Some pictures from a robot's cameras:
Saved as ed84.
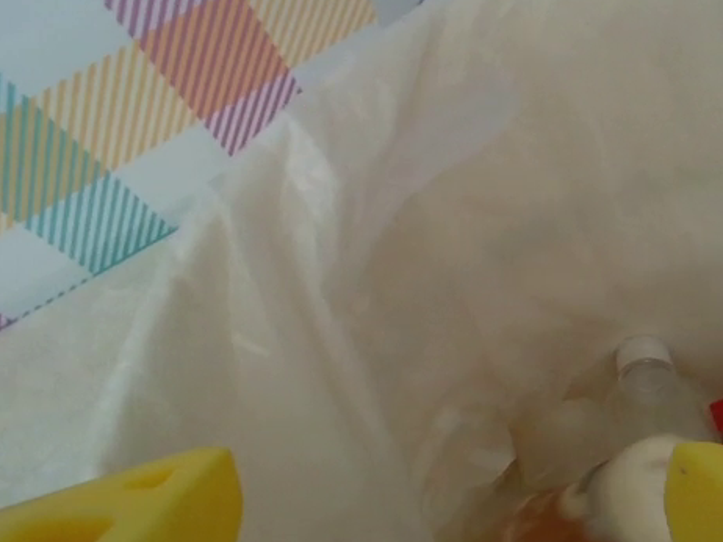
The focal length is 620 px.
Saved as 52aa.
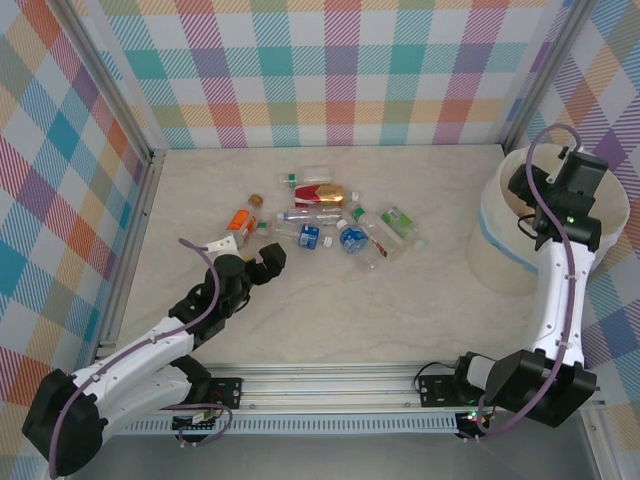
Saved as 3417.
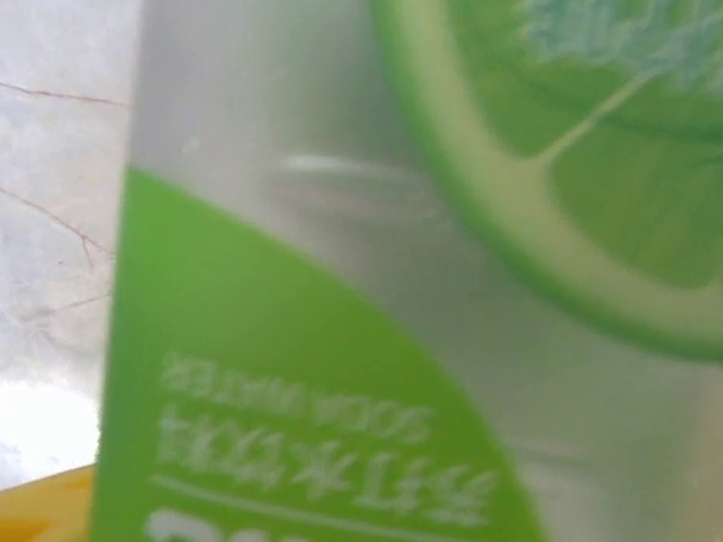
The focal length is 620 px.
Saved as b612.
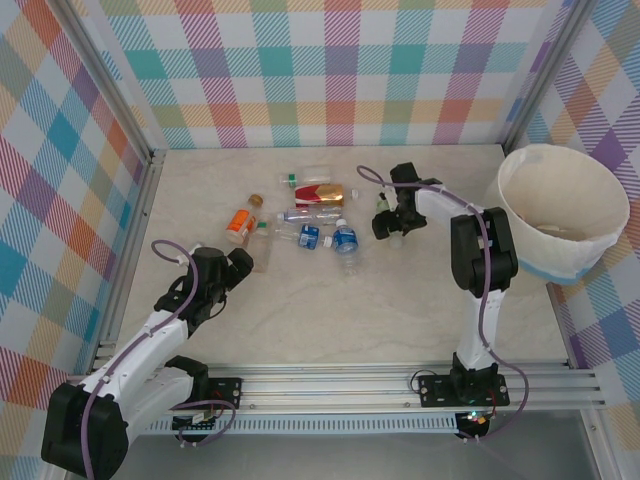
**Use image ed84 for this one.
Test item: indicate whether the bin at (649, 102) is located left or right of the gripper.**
right

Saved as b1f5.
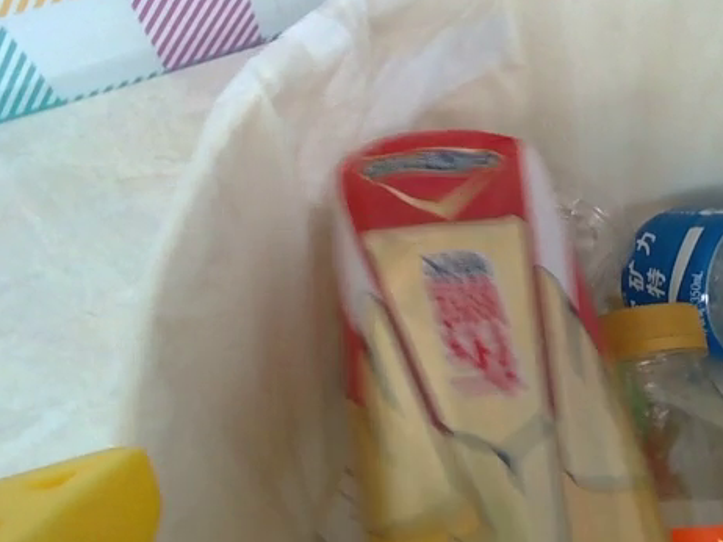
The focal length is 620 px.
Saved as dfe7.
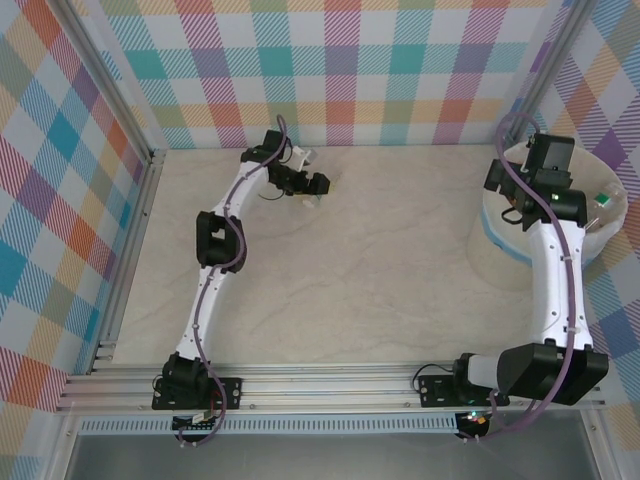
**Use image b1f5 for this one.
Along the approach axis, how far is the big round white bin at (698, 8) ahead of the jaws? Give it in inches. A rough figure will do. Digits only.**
5

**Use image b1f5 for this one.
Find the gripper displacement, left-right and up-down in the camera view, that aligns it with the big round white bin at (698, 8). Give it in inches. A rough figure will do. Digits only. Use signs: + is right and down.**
3, -2

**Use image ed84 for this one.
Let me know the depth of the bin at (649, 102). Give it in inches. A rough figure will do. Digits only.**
8

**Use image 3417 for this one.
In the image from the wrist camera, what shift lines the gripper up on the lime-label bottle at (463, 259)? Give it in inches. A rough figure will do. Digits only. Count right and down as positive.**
0, -2

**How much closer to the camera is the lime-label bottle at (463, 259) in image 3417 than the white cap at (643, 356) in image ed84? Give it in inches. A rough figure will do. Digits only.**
9

